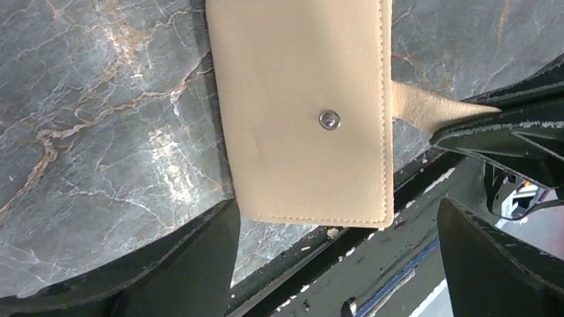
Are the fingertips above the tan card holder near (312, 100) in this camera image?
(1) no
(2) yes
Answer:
(1)
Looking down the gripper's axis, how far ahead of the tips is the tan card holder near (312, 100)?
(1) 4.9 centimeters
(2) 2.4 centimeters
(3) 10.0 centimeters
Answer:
(1)
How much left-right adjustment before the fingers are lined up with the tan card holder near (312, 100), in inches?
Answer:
left: 0.4 inches
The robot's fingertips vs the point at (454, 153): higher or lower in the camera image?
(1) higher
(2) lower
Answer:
(2)
